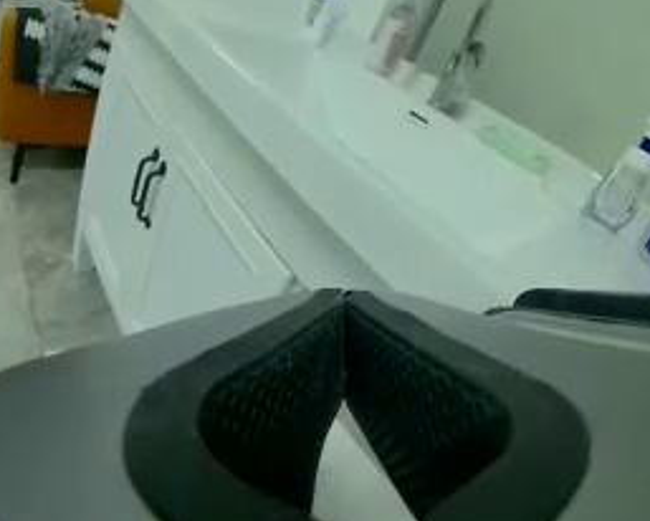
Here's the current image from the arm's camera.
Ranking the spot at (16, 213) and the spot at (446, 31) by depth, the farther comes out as the spot at (16, 213).
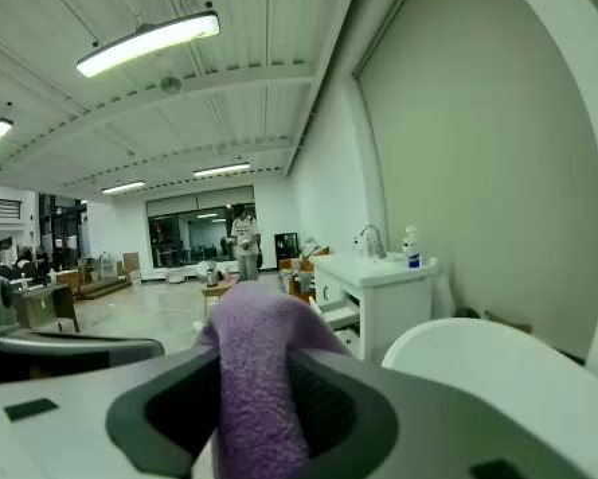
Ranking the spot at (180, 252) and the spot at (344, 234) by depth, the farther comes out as the spot at (180, 252).
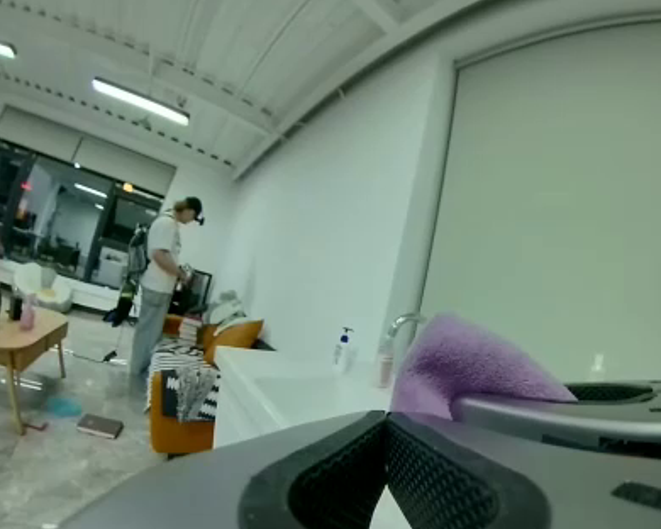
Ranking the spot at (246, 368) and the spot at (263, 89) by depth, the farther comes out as the spot at (263, 89).
